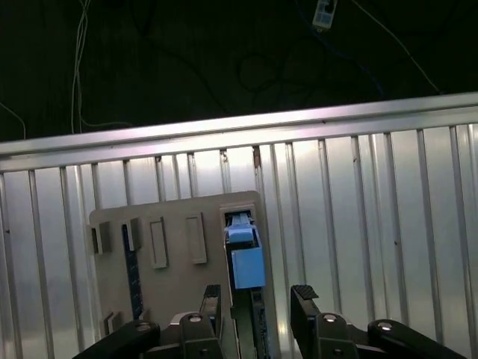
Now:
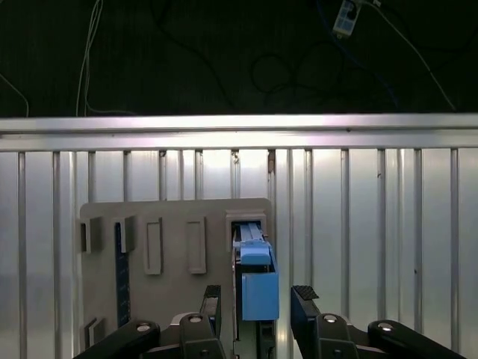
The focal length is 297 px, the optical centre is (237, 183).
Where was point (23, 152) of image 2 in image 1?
[32, 170]
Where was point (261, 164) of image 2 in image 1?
[247, 160]
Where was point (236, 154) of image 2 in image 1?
[224, 153]
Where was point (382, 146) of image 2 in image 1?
[354, 134]
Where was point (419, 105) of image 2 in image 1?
[403, 90]
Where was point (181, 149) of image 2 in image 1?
[174, 154]
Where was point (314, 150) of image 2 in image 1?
[294, 143]
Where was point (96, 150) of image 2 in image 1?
[98, 162]
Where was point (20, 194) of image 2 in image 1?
[33, 208]
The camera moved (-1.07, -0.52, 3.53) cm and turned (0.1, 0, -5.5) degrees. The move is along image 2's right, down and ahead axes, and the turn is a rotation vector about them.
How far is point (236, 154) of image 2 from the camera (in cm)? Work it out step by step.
Match in image 1: (224, 153)
Lens distortion: small
Corrected for the turn = (224, 153) rotated by (-0.1, 0, 5.5) degrees = (227, 152)
Disparity in x = 227 - 236 = -9 px, too small to triangulate
Estimated depth ~ 32.9 cm
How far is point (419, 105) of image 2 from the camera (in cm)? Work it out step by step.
Match in image 1: (403, 90)
Lens distortion: small
Corrected for the turn = (403, 90) rotated by (-0.1, 0, 5.5) degrees = (411, 107)
Disparity in x = 411 - 419 = -8 px, too small to triangulate
Estimated depth ~ 115.1 cm
